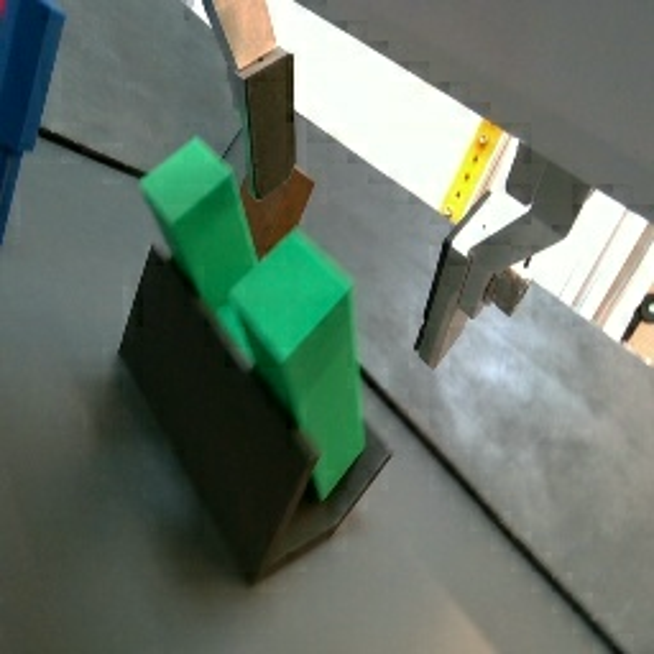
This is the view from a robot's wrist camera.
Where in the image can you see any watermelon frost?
I can't find the watermelon frost in this picture.
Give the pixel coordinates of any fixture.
(231, 422)
